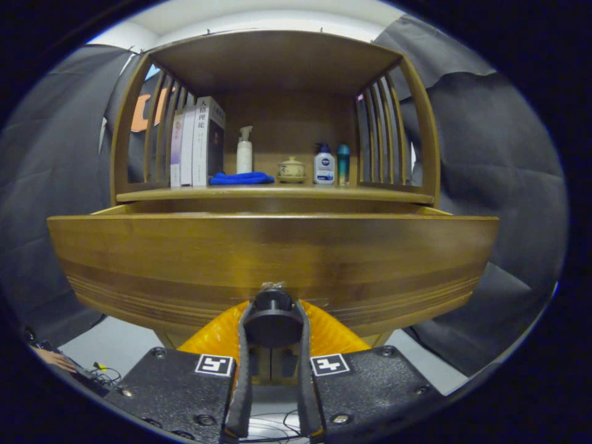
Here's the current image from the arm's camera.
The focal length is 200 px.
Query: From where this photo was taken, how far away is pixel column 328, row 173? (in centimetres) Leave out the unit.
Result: 62
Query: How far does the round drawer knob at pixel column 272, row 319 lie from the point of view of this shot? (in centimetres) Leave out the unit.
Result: 10
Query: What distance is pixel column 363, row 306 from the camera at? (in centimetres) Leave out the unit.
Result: 14
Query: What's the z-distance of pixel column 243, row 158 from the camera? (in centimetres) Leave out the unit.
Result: 56
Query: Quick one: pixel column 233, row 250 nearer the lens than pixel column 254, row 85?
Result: Yes
